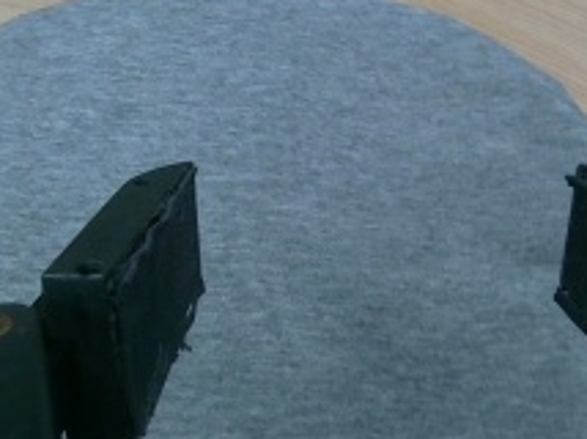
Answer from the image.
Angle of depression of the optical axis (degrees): 65°
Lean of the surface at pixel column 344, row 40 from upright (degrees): 87°
